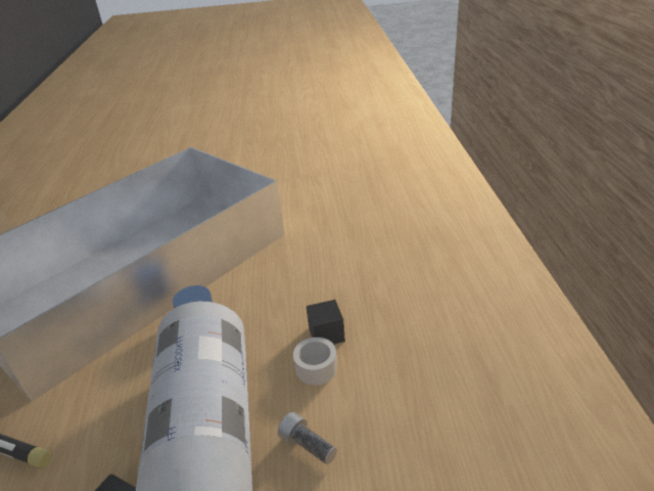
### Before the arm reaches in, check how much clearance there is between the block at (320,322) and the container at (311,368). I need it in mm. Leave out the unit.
4

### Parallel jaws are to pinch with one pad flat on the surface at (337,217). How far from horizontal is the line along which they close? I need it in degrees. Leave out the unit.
90

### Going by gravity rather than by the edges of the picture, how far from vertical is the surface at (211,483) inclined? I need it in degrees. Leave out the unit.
51

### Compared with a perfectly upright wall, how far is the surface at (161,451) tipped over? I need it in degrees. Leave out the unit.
68

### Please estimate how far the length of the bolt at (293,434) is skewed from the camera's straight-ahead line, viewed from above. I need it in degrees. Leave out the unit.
47

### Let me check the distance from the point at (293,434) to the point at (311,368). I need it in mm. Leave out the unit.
51

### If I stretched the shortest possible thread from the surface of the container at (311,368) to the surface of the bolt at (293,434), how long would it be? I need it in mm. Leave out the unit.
34

